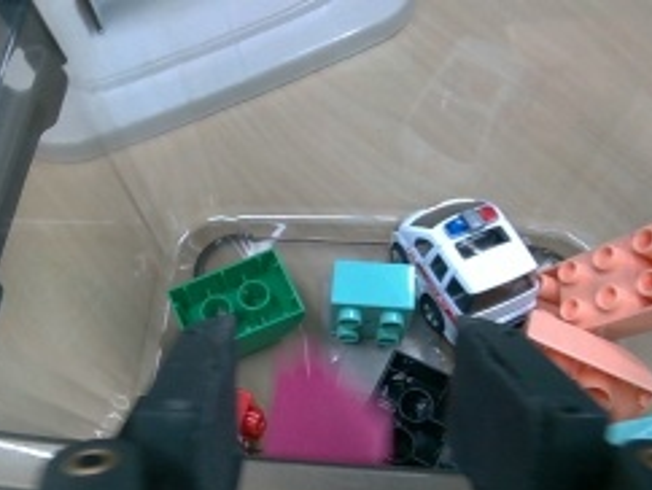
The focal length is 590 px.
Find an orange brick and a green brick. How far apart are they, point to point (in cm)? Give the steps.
Orange brick: pixel (615, 289), depth ≈ 20.8 cm
Green brick: pixel (246, 289), depth ≈ 23.9 cm
Offset in the image plane ≈ 13.4 cm
Depth offset = 23.9 - 20.8 = 3.1 cm
Distance = √(offset in the image plane² + depth offset²) = √(13.4² + 3.1²) = 13.8 cm
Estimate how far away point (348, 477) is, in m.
0.105
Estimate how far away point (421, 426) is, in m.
0.206
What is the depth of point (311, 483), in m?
0.105
